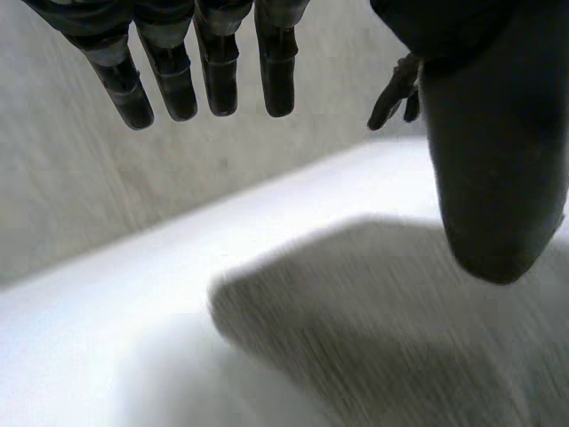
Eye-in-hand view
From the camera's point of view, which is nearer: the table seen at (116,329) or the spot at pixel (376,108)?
the spot at pixel (376,108)
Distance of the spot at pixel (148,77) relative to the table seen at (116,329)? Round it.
0.46 m
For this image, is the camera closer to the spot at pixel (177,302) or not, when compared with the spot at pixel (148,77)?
yep
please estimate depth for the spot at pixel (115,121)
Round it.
0.61 m
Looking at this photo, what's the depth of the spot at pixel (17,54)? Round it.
0.52 m
